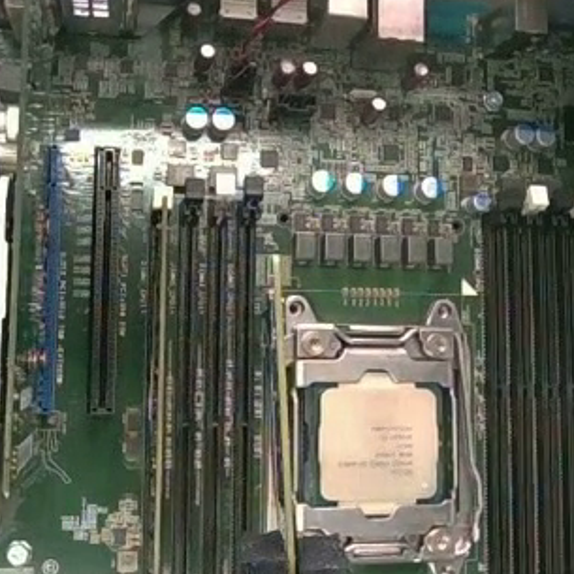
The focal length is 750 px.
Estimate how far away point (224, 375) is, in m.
0.259
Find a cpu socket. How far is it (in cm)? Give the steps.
Location: (382, 394)
Edges: (379, 325), (392, 564)
Apparent span = √((392 - 379)² + (564 - 325)²) = 239 px
Physical span ≈ 8.3 cm
Distance from the camera = focal length · physical span / apparent span = 750 · 8.3 / 239 = 26.0 cm
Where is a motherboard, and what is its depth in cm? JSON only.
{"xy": [61, 318], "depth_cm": 25.3}
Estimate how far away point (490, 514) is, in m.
0.270
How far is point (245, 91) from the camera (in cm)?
26.8
